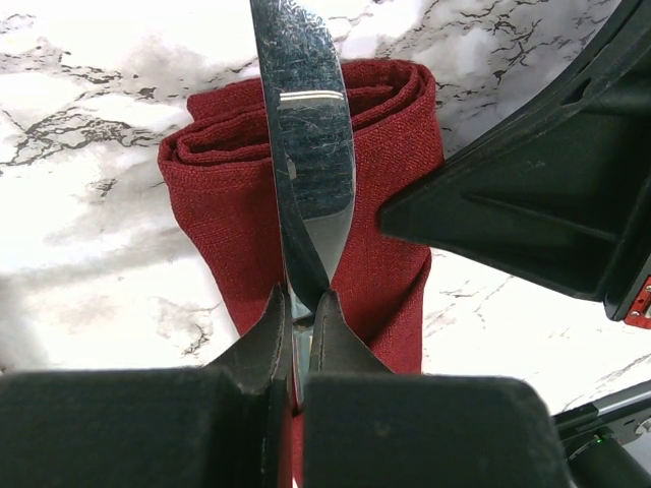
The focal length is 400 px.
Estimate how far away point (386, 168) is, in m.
0.134
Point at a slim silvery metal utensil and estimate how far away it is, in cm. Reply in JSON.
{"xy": [306, 101], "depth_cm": 10.5}
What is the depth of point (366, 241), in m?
0.152
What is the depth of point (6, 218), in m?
0.132
